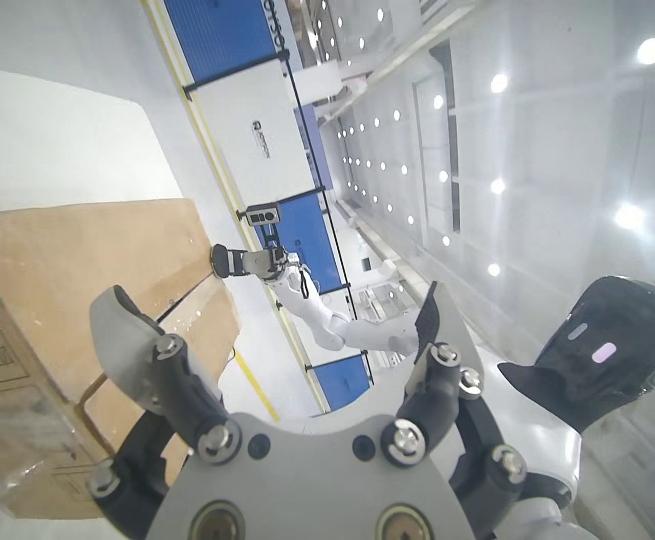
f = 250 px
A string stretched from the spot at pixel (356, 36) to the spot at pixel (222, 137) would measure four hundred centimetres.
The distance between the lens and the spot at pixel (459, 132) is four hundred forty-three centimetres.
The distance from the camera to the spot at pixel (418, 13) is three hundred fifty-two centimetres.
The spot at pixel (486, 198) has a depth from the camera of four hundred twenty-seven centimetres.
In camera coordinates, the spot at pixel (51, 381) has a depth of thirteen centimetres.
In camera coordinates, the spot at pixel (222, 137) has a depth of two hundred sixty-one centimetres.
Looking at the spot at pixel (356, 36) and the spot at pixel (353, 118), the camera sits closer to the spot at pixel (356, 36).
Measured point to point, the spot at pixel (486, 198) and the spot at pixel (459, 132) are one hundred thirty-six centimetres apart.
